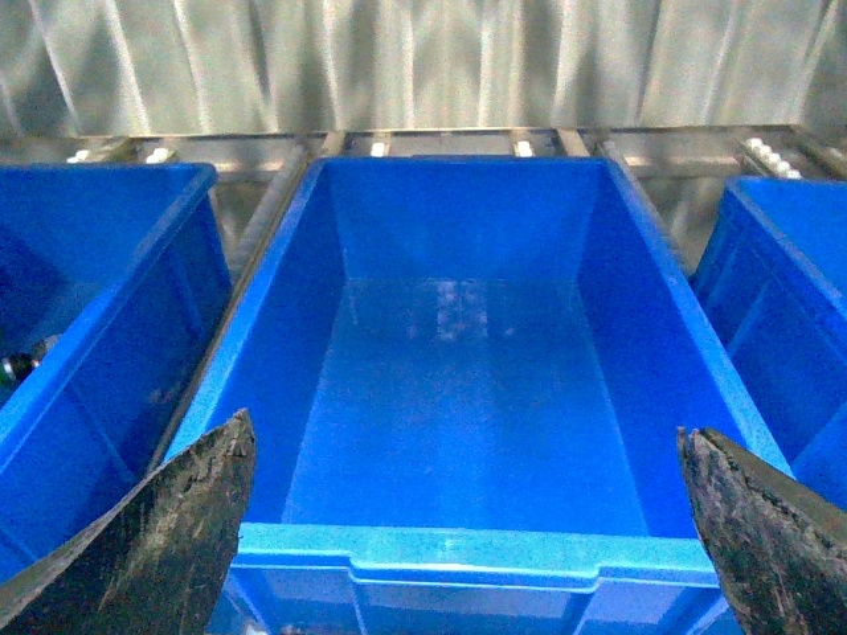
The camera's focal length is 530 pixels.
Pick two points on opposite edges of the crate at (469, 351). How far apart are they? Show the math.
True span: about 35.6 cm
Edges: (196, 396), (747, 396)
Apparent span = 747 - 196 = 551 px
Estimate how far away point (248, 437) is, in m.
0.097
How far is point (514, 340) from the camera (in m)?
0.656
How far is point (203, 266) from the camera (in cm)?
60.4
